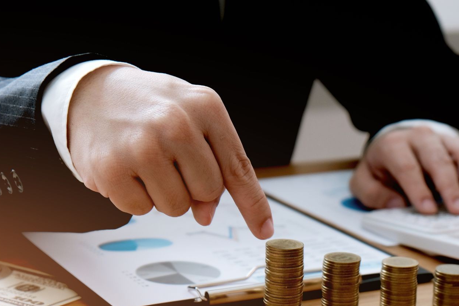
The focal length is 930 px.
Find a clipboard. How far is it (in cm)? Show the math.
Location: (205, 298)
Opposite edges: (47, 270), (433, 276)
Size in the image = √((433 − 47)² + (276 − 270)²) = 386 px
Physical size ≈ 27.0 cm
Depth = focal length × physical size / size in the image = 930 × 27.0 / 386 = 65.1 cm
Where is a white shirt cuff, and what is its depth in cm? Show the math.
Location: (62, 103)
Opposite edges: (61, 158), (79, 63)
Size in the image = √((79 − 61)² + (158 − 63)²) = 97 px
Physical size ≈ 6.6 cm
Depth = focal length × physical size / size in the image = 930 × 6.6 / 97 = 63.3 cm
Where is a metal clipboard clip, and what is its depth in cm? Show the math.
Location: (246, 288)
Opposite edges: (188, 288), (321, 278)
Size in the image = √((321 − 188)² + (288 − 278)²) = 133 px
Physical size ≈ 9.4 cm
Depth = focal length × physical size / size in the image = 930 × 9.4 / 133 = 65.7 cm
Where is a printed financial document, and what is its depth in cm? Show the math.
Location: (187, 254)
Opposite edges: (44, 251), (387, 254)
Size in the image = √((387 − 44)² + (254 − 251)²) = 343 px
Physical size ≈ 27.3 cm
Depth = focal length × physical size / size in the image = 930 × 27.3 / 343 = 74.0 cm
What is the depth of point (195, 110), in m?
0.595
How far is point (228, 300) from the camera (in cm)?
65.2
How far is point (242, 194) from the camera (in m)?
0.612
